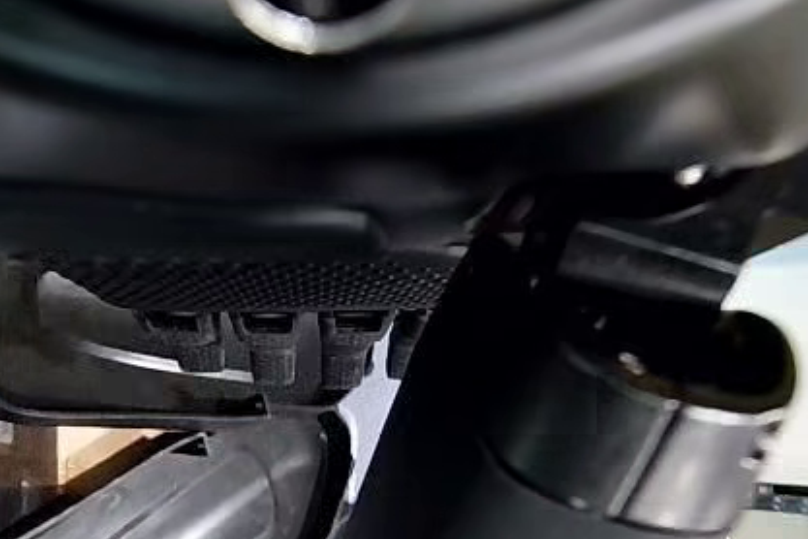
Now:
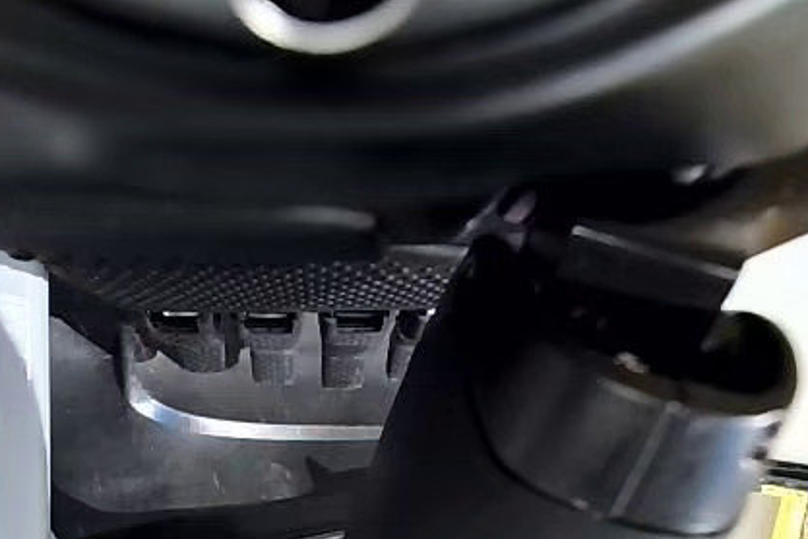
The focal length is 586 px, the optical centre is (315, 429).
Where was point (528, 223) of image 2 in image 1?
on the gripper
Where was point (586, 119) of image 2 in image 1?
on the gripper
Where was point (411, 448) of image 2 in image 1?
on the gripper
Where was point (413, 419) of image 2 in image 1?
on the gripper
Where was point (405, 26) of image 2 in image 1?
on the gripper
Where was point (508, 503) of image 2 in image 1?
on the gripper
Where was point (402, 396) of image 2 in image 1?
on the gripper
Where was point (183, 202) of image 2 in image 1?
on the gripper
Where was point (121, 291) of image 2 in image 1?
on the gripper
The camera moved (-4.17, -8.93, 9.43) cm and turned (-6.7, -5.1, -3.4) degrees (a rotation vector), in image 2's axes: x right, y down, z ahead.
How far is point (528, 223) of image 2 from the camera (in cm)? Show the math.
Match in image 1: it moves with the camera, so can't triangulate
Depth by eye ≈ 6.2 cm
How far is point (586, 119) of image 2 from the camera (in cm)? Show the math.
Match in image 1: it moves with the camera, so can't triangulate
Depth by eye ≈ 4.7 cm
